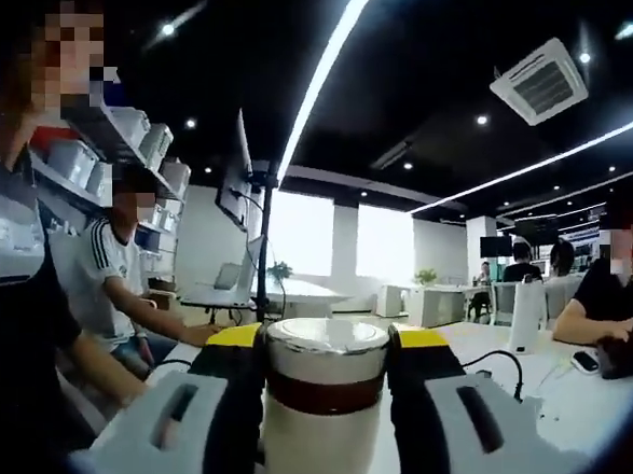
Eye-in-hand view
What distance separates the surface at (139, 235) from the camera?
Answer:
Maybe 236 cm.
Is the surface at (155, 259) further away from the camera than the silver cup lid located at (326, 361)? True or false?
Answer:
True.
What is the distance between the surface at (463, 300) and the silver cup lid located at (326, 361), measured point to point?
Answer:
It's about 437 cm.
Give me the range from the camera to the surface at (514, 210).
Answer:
About 422 cm.
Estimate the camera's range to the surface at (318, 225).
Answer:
It's roughly 483 cm from the lens.
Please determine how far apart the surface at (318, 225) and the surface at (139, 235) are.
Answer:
Estimated: 346 cm.
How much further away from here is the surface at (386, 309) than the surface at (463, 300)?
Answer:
86 cm, approximately.
